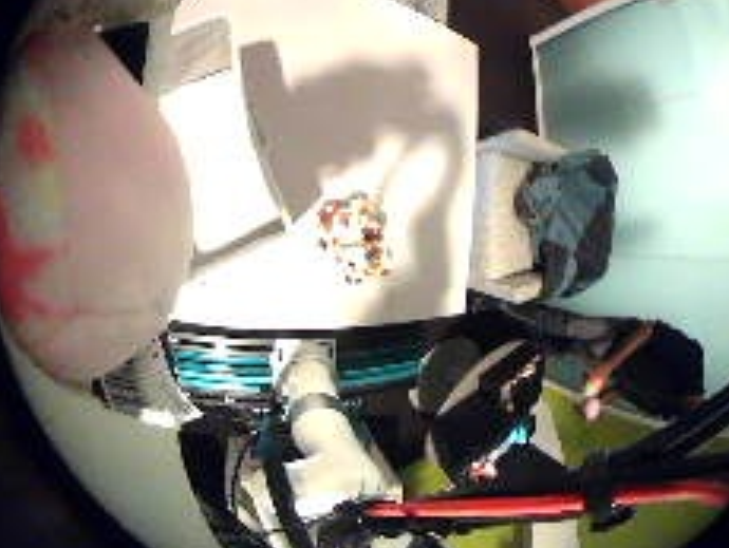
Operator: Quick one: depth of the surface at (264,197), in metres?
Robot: The surface at (264,197) sits about 0.388 metres away.
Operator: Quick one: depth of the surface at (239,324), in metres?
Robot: The surface at (239,324) sits about 0.432 metres away.
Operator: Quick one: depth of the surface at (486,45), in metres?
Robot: The surface at (486,45) sits about 1.250 metres away.
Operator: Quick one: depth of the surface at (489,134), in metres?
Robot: The surface at (489,134) sits about 1.439 metres away.
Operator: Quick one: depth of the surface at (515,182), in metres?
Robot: The surface at (515,182) sits about 0.966 metres away.
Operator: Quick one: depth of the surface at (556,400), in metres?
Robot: The surface at (556,400) sits about 1.489 metres away.
